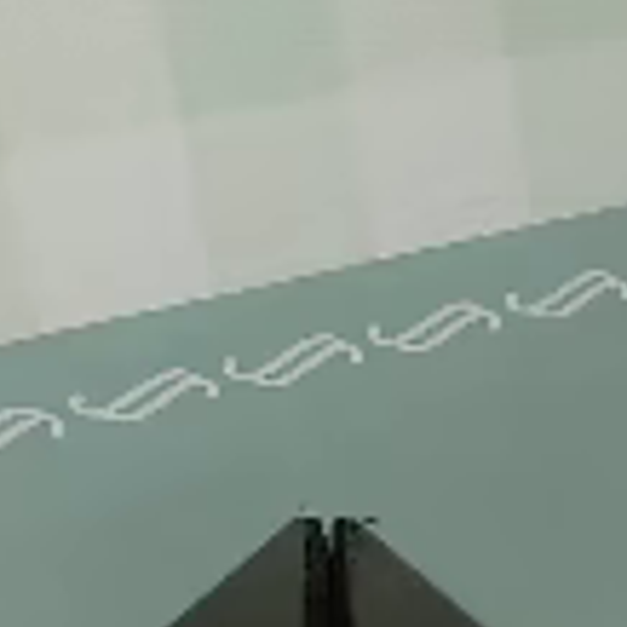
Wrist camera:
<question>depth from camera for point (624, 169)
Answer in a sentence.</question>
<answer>The depth of point (624, 169) is 333mm.</answer>
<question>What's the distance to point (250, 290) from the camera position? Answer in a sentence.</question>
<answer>In camera coordinates, point (250, 290) has a depth of 312mm.</answer>
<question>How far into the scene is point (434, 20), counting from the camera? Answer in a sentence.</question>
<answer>Point (434, 20) appears at a camera distance of 317mm.</answer>
